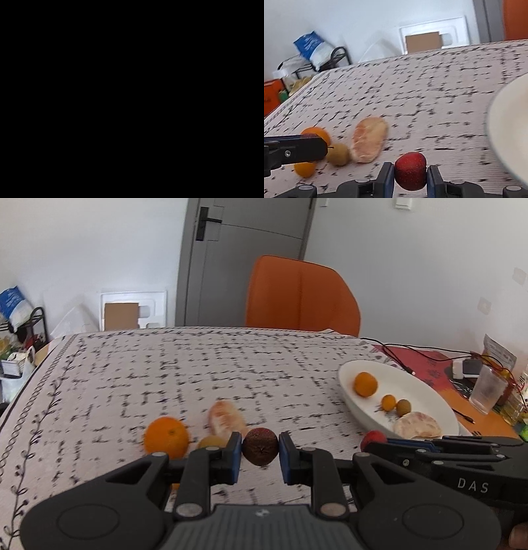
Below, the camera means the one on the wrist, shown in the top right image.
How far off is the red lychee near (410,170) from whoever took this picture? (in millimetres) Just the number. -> 124
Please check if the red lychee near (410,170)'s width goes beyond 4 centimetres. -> no
